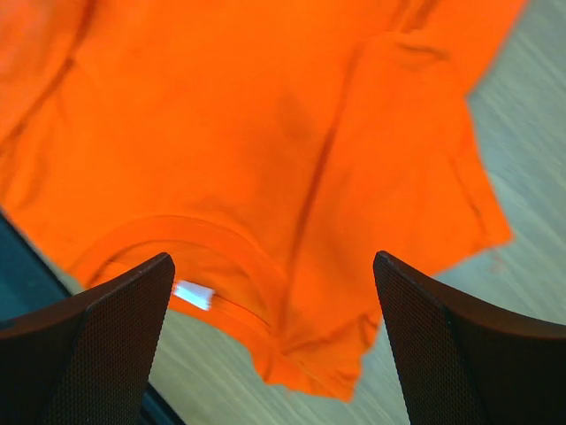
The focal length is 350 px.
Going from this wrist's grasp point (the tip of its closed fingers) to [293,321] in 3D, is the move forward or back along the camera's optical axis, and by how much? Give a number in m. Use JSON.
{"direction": "forward", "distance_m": 0.098}

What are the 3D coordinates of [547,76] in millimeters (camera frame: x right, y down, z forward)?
(168, -88, 219)

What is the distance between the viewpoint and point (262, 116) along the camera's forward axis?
0.821 feet

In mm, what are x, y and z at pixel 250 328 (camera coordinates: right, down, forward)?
(-27, 89, 273)

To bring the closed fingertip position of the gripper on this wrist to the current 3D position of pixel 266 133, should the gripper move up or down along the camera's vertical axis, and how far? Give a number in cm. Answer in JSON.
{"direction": "up", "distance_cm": 7.8}

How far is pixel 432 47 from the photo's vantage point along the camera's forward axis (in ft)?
0.733

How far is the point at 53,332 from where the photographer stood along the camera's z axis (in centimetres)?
7.3

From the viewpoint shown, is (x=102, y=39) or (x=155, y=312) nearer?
(x=155, y=312)

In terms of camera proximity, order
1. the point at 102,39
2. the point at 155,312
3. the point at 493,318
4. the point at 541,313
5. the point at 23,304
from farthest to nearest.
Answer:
the point at 23,304 > the point at 102,39 > the point at 541,313 > the point at 155,312 > the point at 493,318

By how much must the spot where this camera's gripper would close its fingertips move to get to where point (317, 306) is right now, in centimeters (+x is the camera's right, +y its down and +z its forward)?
(2.9, 4.6, 9.8)

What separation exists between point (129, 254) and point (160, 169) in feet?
0.249

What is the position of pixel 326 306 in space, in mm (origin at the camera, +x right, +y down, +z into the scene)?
(29, 66, 248)

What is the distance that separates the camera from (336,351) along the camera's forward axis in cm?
24.2

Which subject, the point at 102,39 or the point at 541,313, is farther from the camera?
the point at 102,39

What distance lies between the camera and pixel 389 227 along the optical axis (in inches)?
9.63

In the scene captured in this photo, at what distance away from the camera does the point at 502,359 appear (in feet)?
0.199

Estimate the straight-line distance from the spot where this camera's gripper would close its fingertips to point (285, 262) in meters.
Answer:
0.113

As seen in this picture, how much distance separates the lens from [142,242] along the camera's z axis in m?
0.280

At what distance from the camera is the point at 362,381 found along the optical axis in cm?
26.8

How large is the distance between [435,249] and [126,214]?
9.38 inches

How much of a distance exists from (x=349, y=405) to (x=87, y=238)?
254 mm

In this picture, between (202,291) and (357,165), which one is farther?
(202,291)

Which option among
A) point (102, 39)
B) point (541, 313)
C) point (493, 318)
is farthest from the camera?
point (102, 39)

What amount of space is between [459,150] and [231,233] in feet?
0.561

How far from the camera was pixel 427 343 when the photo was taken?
3.69 inches

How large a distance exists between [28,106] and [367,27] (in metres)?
0.271

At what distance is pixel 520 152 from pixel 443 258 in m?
0.086
